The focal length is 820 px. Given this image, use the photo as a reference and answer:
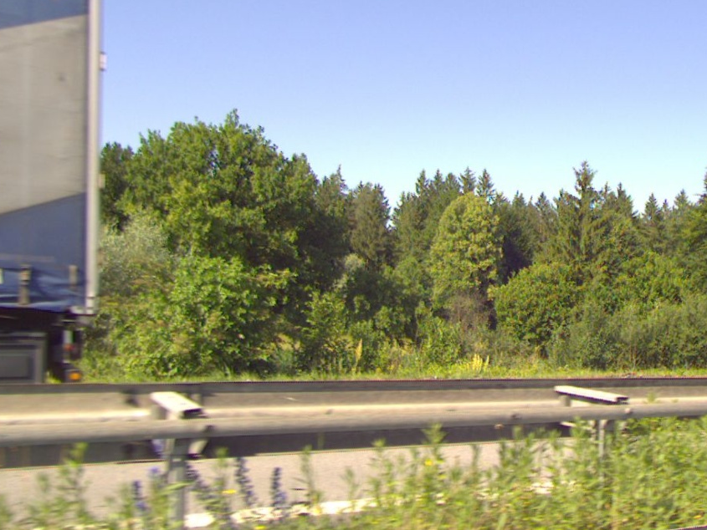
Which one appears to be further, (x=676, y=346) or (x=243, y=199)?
(x=676, y=346)

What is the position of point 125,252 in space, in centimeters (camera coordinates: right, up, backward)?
(-183, 8, -722)

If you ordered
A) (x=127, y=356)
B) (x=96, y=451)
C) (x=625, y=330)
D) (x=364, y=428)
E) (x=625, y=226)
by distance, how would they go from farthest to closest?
(x=625, y=226)
(x=625, y=330)
(x=127, y=356)
(x=364, y=428)
(x=96, y=451)

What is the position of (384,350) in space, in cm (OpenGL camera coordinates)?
(73, -189, -1879)

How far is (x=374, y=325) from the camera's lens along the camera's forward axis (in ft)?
62.3

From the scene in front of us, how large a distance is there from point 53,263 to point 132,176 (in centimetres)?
96

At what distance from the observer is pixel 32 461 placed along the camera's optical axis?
2.97m

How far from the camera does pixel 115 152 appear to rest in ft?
23.8

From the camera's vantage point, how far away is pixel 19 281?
698cm

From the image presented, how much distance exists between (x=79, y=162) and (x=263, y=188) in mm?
1479

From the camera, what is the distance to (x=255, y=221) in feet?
25.1

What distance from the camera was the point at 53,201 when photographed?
23.3ft

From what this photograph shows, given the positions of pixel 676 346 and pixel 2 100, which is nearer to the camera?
pixel 2 100

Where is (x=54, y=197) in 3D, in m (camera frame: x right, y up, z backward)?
(-2.33, 0.49, -7.11)

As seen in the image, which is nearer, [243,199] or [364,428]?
[364,428]

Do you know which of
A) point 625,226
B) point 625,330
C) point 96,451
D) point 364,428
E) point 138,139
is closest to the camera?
point 96,451

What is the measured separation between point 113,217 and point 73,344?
1.85m

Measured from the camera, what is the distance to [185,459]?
113 inches

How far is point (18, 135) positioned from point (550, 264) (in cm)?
5917

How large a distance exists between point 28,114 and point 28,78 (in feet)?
0.85

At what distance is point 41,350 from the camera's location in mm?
8390

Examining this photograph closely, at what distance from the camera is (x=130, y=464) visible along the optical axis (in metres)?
3.52

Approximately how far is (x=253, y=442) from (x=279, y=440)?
12cm
